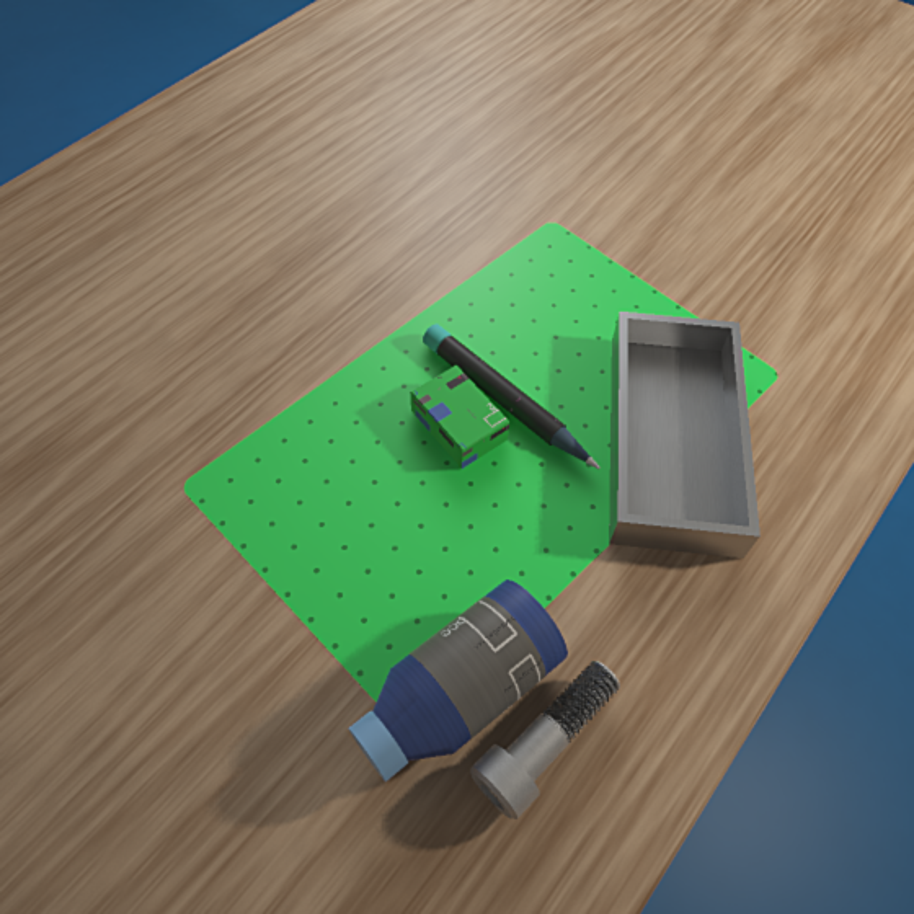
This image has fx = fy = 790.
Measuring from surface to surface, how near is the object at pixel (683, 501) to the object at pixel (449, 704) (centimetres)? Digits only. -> 7.3
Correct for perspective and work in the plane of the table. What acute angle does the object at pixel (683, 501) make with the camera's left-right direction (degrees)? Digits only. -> 83
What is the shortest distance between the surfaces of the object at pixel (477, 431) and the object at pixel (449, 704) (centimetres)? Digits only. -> 8.9
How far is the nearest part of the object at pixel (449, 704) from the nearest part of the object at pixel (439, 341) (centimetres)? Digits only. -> 10.3
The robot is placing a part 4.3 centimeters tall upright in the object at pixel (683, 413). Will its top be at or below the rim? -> no
